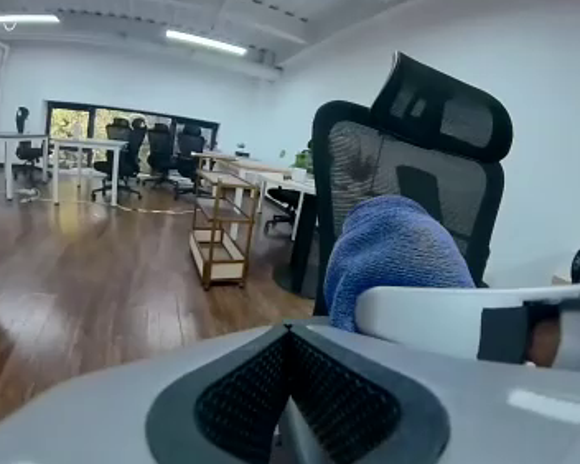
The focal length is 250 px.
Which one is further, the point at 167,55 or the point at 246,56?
the point at 246,56

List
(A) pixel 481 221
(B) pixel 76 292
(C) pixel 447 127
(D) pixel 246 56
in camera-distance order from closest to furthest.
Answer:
(C) pixel 447 127 < (A) pixel 481 221 < (B) pixel 76 292 < (D) pixel 246 56

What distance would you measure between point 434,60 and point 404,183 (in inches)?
81.00

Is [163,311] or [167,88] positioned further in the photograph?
[167,88]

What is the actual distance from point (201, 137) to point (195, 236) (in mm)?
2500

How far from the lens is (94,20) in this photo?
8.417 ft

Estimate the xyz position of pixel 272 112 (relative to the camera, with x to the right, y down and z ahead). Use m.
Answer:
(-0.320, -2.248, 4.338)

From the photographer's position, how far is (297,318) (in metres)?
1.45

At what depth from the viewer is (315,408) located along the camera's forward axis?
9.3 centimetres

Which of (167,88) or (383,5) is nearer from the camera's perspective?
(383,5)

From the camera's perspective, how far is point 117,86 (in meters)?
3.41

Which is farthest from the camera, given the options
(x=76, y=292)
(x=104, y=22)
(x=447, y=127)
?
(x=104, y=22)

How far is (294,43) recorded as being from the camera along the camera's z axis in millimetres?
3482

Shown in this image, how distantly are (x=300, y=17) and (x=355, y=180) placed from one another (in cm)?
389.6

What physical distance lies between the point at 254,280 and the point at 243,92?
4116mm

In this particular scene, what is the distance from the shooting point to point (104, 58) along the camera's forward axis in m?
3.08

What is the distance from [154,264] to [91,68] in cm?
417.3

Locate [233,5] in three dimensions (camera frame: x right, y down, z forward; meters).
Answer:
(-0.752, -3.024, 2.499)

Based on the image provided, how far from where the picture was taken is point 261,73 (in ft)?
13.41

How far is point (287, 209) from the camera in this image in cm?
334.4

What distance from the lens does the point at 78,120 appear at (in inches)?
138.40

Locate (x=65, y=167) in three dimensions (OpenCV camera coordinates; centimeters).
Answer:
(-432.3, -115.6, 365.7)

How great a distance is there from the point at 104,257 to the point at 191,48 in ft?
12.88
